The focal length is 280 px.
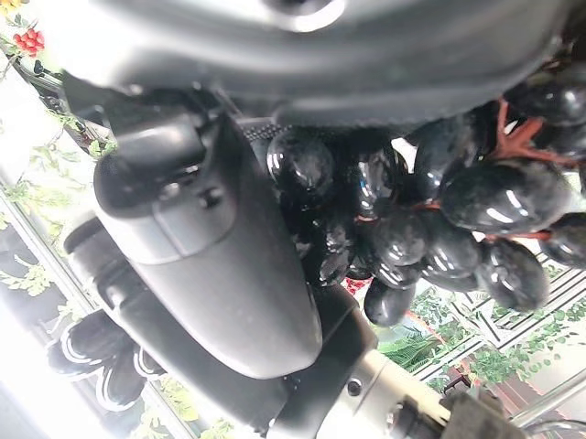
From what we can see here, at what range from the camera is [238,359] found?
0.299ft

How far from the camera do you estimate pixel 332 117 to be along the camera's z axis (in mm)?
65

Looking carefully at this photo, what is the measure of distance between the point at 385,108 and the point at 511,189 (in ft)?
0.16

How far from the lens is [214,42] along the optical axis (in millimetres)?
47

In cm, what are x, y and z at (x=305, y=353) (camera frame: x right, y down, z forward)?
(0.5, 4.5, 9.9)

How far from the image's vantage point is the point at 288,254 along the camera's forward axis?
0.09 metres

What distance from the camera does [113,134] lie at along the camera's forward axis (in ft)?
0.20

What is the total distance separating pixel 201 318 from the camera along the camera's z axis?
7.9 cm

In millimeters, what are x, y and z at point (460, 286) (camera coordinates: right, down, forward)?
(63, 22, 103)

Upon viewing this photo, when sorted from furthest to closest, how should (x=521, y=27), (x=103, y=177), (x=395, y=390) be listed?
1. (x=395, y=390)
2. (x=103, y=177)
3. (x=521, y=27)

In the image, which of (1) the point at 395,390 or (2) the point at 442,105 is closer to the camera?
(2) the point at 442,105

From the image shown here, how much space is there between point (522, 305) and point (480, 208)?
1.67 inches

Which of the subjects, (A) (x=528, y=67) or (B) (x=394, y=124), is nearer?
(A) (x=528, y=67)

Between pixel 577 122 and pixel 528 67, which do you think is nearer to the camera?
pixel 528 67

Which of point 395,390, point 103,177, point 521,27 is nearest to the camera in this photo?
point 521,27

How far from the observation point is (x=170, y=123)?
5.8 centimetres

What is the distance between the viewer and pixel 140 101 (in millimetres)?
58

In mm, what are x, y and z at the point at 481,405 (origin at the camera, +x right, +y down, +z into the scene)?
(96, 90, 139)

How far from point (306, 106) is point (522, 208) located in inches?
2.76

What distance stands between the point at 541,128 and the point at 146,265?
0.12m

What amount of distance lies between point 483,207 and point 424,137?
0.03 meters

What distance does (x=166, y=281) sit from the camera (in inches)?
2.85
